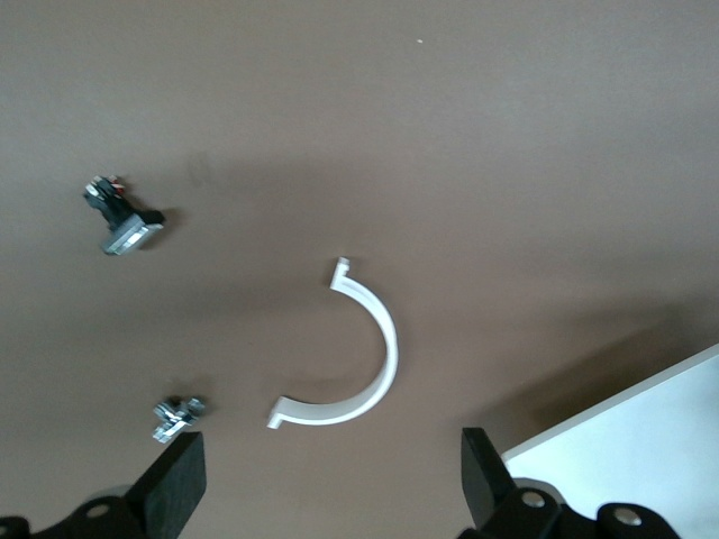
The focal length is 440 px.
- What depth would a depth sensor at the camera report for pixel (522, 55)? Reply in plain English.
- The depth is 35.9 centimeters.
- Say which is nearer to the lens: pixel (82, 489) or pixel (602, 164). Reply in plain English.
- Should be pixel (602, 164).
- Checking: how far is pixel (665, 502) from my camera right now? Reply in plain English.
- The camera is 48.9 centimeters from pixel (665, 502).
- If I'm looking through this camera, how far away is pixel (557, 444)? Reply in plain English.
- It's about 47.5 centimeters away.
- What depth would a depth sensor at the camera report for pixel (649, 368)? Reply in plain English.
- Roughly 44.9 centimeters.
